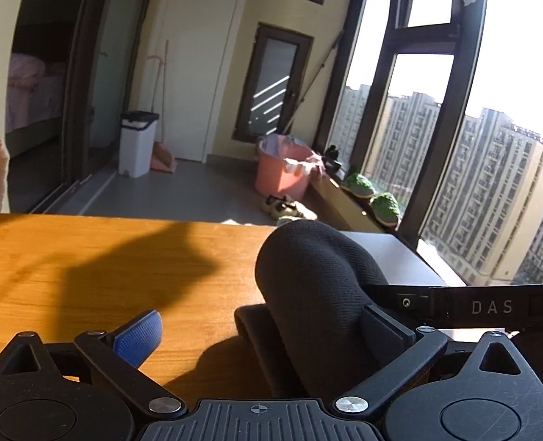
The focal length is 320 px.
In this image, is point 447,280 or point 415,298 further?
point 447,280

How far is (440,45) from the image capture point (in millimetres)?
1161

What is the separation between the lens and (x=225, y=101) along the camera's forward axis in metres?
2.28

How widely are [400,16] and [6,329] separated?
79.70 inches

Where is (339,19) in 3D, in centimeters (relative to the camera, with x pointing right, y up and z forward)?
(54.8, 159.5, 210.7)

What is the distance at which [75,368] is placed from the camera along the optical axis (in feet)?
0.24

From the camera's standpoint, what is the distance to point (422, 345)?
83mm

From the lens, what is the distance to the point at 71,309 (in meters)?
0.18

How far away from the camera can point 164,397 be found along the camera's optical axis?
62 millimetres

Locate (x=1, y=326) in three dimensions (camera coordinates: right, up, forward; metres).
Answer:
(-0.177, -0.067, 0.143)

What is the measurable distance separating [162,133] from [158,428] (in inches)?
87.82

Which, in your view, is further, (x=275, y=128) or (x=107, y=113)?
(x=275, y=128)

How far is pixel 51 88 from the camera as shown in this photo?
1.63 meters

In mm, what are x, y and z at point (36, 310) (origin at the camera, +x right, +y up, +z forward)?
(-162, -60, 169)

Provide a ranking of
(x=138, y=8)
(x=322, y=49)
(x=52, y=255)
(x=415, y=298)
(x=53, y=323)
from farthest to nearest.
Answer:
(x=322, y=49) > (x=138, y=8) > (x=52, y=255) > (x=53, y=323) > (x=415, y=298)

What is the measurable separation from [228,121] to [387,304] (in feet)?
7.80

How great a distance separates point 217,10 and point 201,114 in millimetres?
817

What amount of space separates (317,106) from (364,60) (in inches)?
21.44

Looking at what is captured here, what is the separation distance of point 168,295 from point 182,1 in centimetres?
236.8

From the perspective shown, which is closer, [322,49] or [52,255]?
[52,255]

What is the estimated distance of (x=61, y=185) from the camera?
1355 mm

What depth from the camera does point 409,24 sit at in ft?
4.70

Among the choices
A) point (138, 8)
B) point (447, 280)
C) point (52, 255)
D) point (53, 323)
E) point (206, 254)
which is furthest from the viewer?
point (138, 8)
